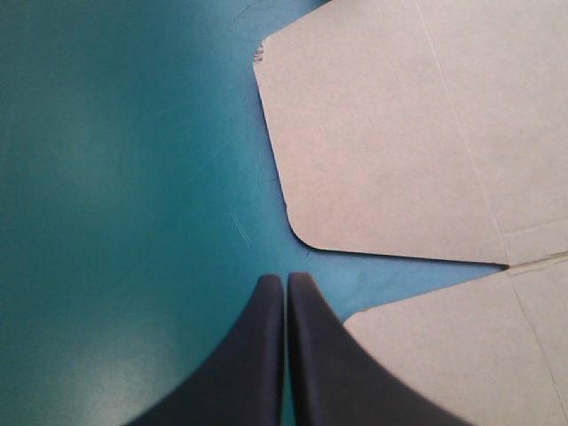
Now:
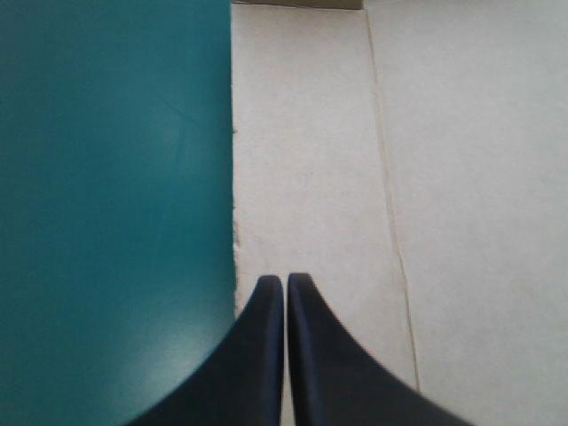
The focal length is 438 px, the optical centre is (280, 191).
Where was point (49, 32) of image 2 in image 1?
out of view
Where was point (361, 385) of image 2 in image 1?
on the gripper
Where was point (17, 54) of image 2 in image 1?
out of view
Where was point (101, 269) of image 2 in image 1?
out of view
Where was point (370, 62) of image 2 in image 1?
out of view
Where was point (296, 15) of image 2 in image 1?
out of view
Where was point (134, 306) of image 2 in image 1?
out of view
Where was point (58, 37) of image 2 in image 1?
out of view
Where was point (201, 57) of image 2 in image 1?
out of view
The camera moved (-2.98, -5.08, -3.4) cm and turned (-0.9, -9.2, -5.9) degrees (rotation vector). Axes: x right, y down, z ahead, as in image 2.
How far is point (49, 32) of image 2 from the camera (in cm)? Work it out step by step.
In image 1: out of view, so can't triangulate
Estimated depth: about 37.0 cm
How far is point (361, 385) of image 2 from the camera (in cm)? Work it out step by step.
In image 1: it moves with the camera, so can't triangulate
Estimated depth: about 6.8 cm
